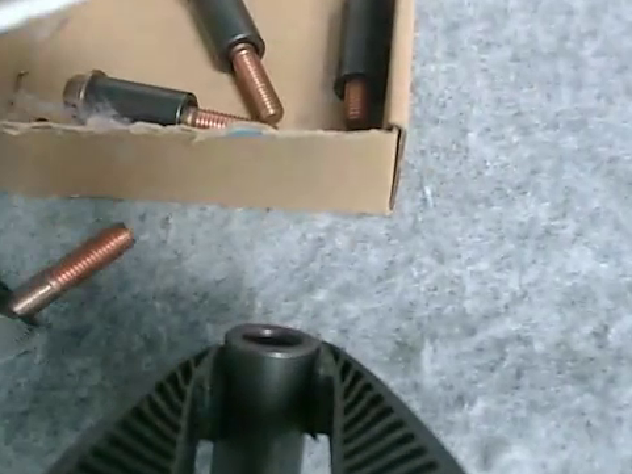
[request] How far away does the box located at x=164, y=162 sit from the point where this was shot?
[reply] roughly 178 millimeters
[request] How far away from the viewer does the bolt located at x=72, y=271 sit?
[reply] roughly 189 millimeters
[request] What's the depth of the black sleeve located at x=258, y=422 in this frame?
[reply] roughly 115 millimeters
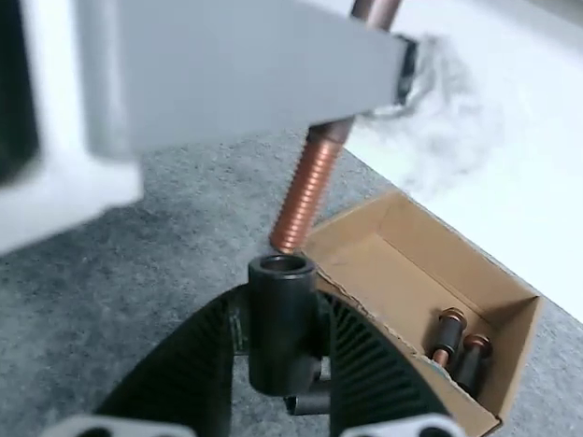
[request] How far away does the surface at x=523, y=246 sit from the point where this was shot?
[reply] roughly 436 millimeters
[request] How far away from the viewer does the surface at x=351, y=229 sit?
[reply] roughly 339 millimeters
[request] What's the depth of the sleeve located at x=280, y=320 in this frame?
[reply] roughly 107 millimeters
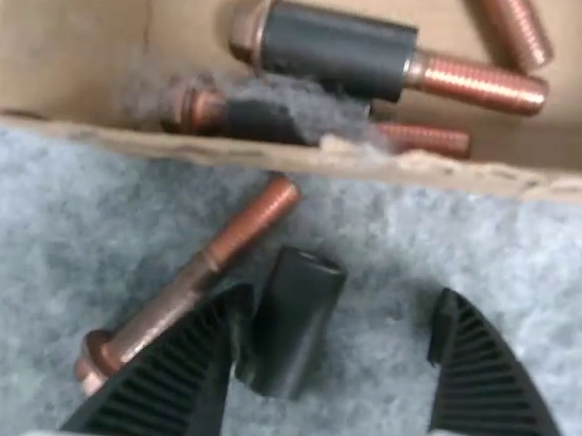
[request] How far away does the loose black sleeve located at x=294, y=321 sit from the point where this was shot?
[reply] roughly 119 millimeters
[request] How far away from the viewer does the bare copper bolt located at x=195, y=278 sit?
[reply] roughly 124 millimeters
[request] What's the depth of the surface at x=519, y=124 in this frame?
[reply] roughly 115 millimeters
